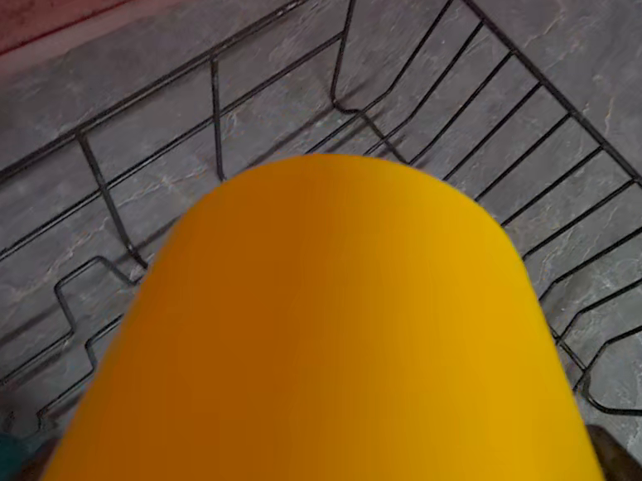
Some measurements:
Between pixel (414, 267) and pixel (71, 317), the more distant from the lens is pixel (71, 317).
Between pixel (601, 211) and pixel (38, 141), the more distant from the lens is pixel (601, 211).
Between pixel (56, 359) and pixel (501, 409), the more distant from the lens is pixel (56, 359).
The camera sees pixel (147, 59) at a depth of 409 mm.
